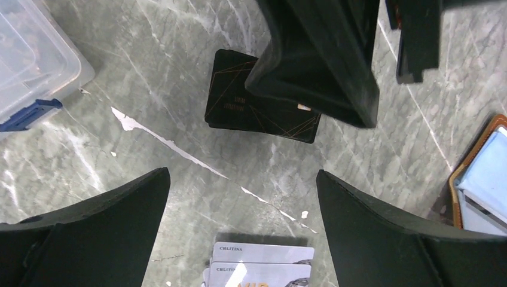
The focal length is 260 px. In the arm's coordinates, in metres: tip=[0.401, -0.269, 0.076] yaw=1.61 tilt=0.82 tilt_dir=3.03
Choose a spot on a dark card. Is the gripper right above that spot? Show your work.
Dark card: pixel (238, 110)
Going straight down, the gripper lands at: (233, 160)
Offset right in the image ~ 0.003 m
Offset up in the image ~ 0.040 m
Image right, in the arm's axes = (cos(yaw), sin(yaw)) = (cos(1.61), sin(1.61)) = (-0.039, 0.999)
Image up, in the arm's axes = (-sin(yaw), cos(yaw)) = (-0.999, -0.039)
Move = offset right * image right + offset up * image up = 0.003 * (-0.039, 0.999) + 0.040 * (-0.999, -0.039) = (-0.040, 0.001) m
Goal = tip + move = (0.401, -0.269) + (-0.040, 0.001) = (0.361, -0.268) m
Distance to move = sqrt((-0.040)**2 + 0.001**2) = 0.040 m
Lined up (within 0.02 m)? 0.040 >= 0.02, so no
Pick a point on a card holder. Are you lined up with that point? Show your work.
Card holder: pixel (498, 121)
Going straight down, the gripper lands at: (233, 160)
Offset right in the image ~ 0.247 m
Offset up in the image ~ 0.036 m
Image right, in the arm's axes = (cos(yaw), sin(yaw)) = (cos(1.61), sin(1.61)) = (-0.039, 0.999)
Image up, in the arm's axes = (-sin(yaw), cos(yaw)) = (-0.999, -0.039)
Move = offset right * image right + offset up * image up = 0.247 * (-0.039, 0.999) + 0.036 * (-0.999, -0.039) = (-0.046, 0.245) m
Goal = tip + move = (0.401, -0.269) + (-0.046, 0.245) = (0.355, -0.024) m
Distance to move = sqrt((-0.046)**2 + 0.245**2) = 0.249 m
Lined up (within 0.02 m)? 0.249 >= 0.02, so no
